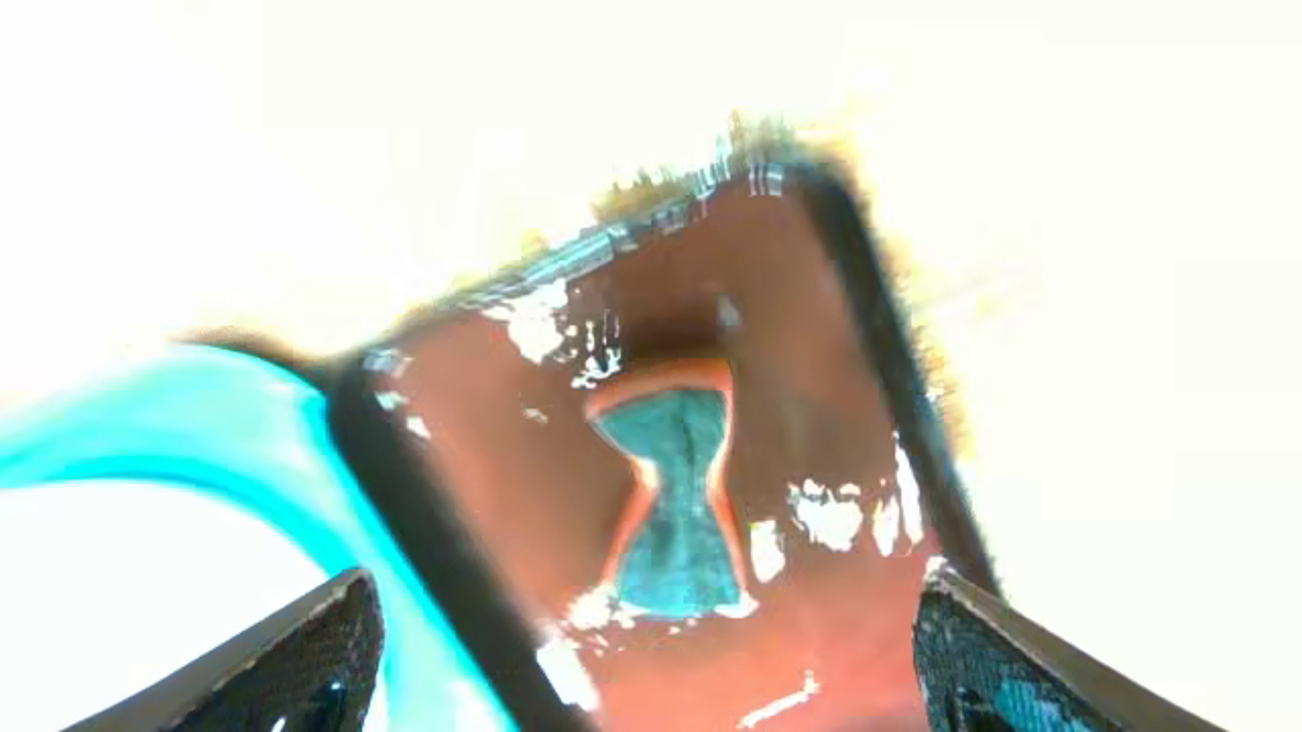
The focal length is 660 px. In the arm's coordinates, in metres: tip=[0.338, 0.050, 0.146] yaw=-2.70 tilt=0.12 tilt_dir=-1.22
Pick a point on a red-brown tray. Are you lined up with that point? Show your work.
Red-brown tray: pixel (652, 672)
Where the gripper would land: (643, 332)
Offset right in the picture ≈ 0.003 m
Offset up in the picture ≈ -0.150 m
Picture right, in the arm's axes = (cos(yaw), sin(yaw)) = (cos(-2.70), sin(-2.70)) = (-0.904, -0.427)
Picture up, in the arm's axes = (-sin(yaw), cos(yaw)) = (0.427, -0.904)
Move = offset right · picture right + offset up · picture up = 0.003 · (-0.904, -0.427) + (-0.150) · (0.427, -0.904) = (-0.067, 0.134) m
Target = tip + move = (0.338, 0.050) + (-0.067, 0.134) = (0.271, 0.184) m
Distance to move = √((-0.067)² + 0.134²) = 0.150 m
Lined up (within 0.02 m)? 0.150 ≥ 0.02, so no
